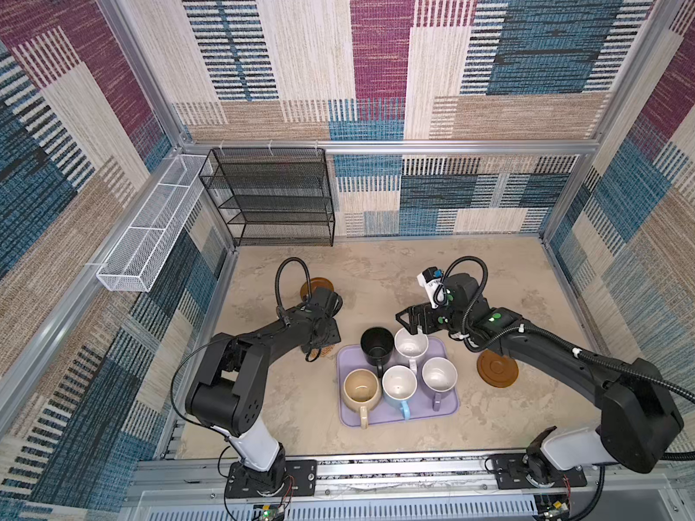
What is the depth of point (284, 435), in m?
0.814
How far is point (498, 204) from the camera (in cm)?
117.1
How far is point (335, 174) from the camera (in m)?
1.062
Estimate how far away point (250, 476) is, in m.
0.688
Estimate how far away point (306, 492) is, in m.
0.730
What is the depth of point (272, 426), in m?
0.825
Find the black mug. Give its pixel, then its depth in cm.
(376, 343), 89.3 cm
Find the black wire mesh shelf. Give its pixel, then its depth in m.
(265, 196), 1.121 m
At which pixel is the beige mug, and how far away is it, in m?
(361, 387), 0.869 m
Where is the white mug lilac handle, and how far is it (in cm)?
(439, 375), 88.1 cm
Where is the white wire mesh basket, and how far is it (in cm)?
(134, 262), 71.4 cm
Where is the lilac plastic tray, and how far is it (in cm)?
(398, 381), 87.1 cm
